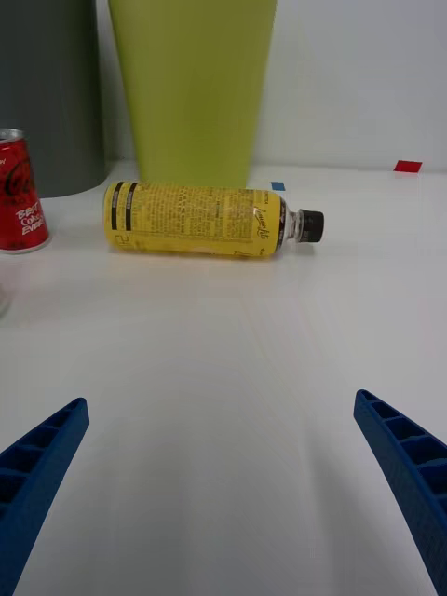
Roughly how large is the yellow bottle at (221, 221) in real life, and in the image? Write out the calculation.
Real size ~ 20.4 cm
Edge pixels: (104, 215), (323, 228)
Size in the image = sqrt((323 - 104)**2 + (228 - 215)**2) = 219 px
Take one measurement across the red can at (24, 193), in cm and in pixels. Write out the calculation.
Real size ~ 10.2 cm
Edge pixels: (24, 139), (24, 250)
Size in the image = 250 - 139 = 111 px
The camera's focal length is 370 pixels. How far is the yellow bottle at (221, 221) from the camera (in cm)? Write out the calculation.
Depth = focal length * real size / size in the image = 370 * 20.4 / 219 = 34.5 cm
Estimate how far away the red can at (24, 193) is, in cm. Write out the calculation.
Depth = focal length * real size / size in the image = 370 * 10.2 / 111 = 34.0 cm
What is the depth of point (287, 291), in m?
0.322
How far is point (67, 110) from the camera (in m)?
0.426
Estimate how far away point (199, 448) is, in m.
0.198
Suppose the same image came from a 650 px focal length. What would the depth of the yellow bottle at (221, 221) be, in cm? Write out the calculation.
Depth = focal length * real size / size in the image = 650 * 20.4 / 219 = 60.5 cm
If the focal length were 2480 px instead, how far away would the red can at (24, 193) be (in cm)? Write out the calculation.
Depth = focal length * real size / size in the image = 2480 * 10.2 / 111 = 227.9 cm
